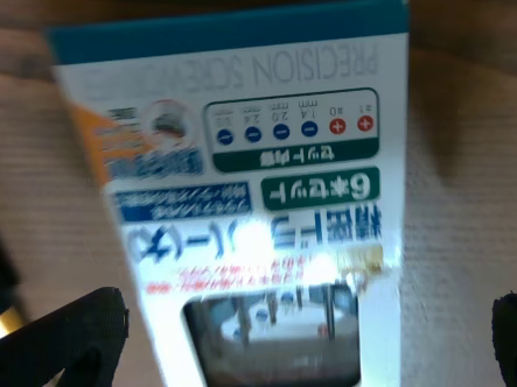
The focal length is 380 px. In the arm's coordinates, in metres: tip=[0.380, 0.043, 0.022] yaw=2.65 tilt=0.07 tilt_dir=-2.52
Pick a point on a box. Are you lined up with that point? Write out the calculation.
Box: pixel (239, 106)
Going straight down, the gripper lands at: (306, 288)
Offset right in the image ≈ -0.015 m
Offset up in the image ≈ 0.050 m
Image right, in the arm's axes = (cos(yaw), sin(yaw)) = (cos(2.65), sin(2.65)) = (-0.882, 0.472)
Image up, in the arm's axes = (-sin(yaw), cos(yaw)) = (-0.472, -0.882)
Move = offset right × image right + offset up × image up = -0.015 × (-0.882, 0.472) + 0.050 × (-0.472, -0.882) = (-0.010, -0.051) m
Target = tip + move = (0.380, 0.043) + (-0.010, -0.051) = (0.370, -0.008) m
Length of the move = √((-0.010)² + (-0.051)²) = 0.052 m
Lined up (within 0.02 m)? 0.052 ≥ 0.02, so no
